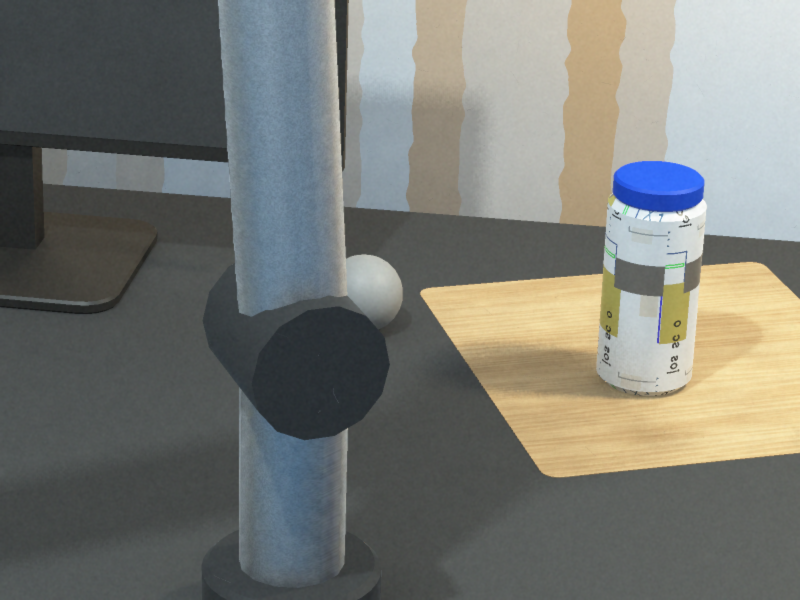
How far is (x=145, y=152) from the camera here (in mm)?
1821

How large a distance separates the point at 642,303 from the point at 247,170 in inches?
18.13

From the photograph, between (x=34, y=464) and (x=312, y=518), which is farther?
(x=34, y=464)

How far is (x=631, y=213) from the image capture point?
1.642m

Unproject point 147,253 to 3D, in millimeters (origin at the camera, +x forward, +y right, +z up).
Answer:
(1890, -196, 36)

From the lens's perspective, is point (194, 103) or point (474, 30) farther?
point (474, 30)

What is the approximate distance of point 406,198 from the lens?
221.5 centimetres

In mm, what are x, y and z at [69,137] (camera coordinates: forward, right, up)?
(1825, -248, 122)

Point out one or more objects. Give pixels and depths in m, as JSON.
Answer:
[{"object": "jar", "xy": [651, 277], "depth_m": 1.652}]

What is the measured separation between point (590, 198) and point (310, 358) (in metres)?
0.922

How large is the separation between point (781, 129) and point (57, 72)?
680mm

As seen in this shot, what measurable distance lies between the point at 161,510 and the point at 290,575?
0.177 m

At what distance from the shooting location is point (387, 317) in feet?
5.769

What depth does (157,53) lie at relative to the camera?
70.37 inches

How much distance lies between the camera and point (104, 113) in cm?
181.2

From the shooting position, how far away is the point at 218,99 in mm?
1795

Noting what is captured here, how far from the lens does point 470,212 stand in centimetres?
221.2

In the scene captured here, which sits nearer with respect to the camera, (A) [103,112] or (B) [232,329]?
(B) [232,329]
